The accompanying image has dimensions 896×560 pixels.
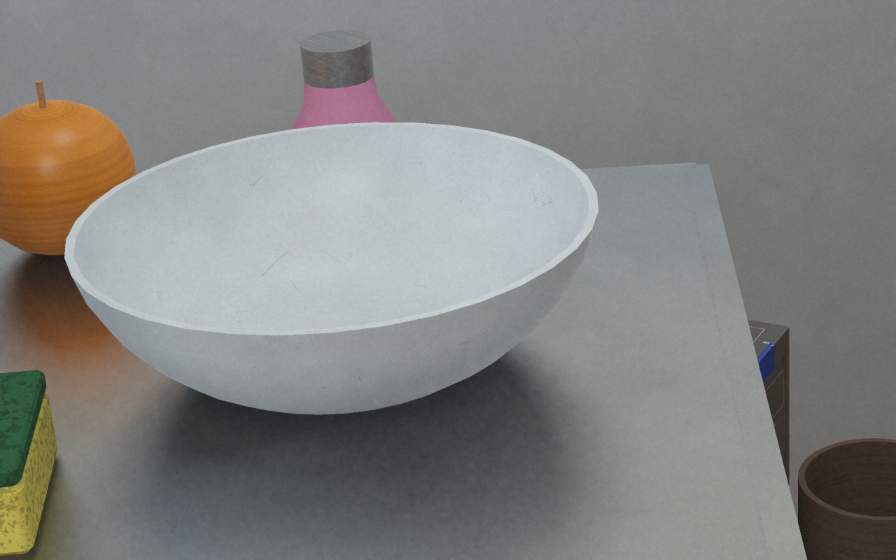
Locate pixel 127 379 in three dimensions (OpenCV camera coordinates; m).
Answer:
(-0.107, 0.033, 0.654)

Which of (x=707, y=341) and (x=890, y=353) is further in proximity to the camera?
(x=890, y=353)

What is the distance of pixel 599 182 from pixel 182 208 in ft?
0.584

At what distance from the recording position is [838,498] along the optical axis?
0.935 meters

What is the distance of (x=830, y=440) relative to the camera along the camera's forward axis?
1331 mm

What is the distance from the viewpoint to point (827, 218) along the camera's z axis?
126.4 centimetres

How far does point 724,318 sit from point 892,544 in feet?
0.829

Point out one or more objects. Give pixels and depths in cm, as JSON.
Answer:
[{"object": "bowl", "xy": [334, 261], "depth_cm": 70.2}]

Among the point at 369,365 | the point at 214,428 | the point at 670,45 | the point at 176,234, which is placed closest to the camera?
the point at 369,365

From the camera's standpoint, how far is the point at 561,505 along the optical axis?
56.2 cm

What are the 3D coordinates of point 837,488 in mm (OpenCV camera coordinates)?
(184, 99, 933)

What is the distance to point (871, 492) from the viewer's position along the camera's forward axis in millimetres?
936

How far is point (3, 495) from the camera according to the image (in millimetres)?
548

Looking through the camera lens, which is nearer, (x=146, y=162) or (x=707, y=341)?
(x=707, y=341)

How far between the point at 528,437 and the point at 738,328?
0.315 ft

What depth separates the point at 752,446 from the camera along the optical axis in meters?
0.583

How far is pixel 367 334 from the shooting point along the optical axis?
0.560m

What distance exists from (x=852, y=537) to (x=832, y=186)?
1.395 feet
